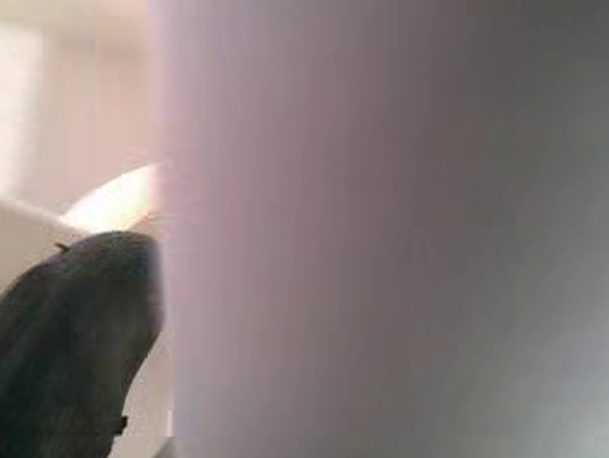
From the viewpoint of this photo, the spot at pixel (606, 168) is 0.05 m away.
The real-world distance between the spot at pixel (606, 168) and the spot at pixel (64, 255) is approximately 0.06 m.
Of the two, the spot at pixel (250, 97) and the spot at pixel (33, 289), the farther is the spot at pixel (33, 289).
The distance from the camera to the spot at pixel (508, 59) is 0.04 m.
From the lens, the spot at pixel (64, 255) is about 0.08 m away.
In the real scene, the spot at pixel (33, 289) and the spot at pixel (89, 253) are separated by 0.01 m, point to point.
